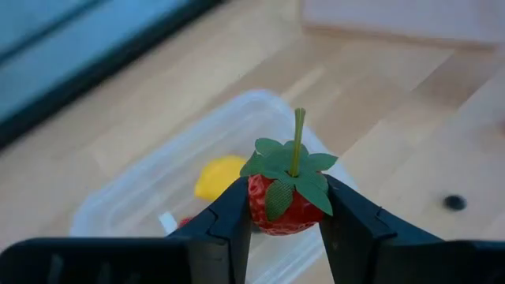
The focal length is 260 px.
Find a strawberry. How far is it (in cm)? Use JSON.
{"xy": [289, 204], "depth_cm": 8.7}
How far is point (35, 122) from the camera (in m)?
0.274
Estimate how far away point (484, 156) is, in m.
0.262
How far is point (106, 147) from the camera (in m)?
0.268
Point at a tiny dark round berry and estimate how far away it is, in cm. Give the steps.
Location: (454, 201)
Edges: (443, 203), (466, 203)
Size in pixels = 466 − 443 = 23 px
Physical size ≈ 2.2 cm
Depth = focal length × physical size / size in pixels = 260 × 2.2 / 23 = 24.9 cm
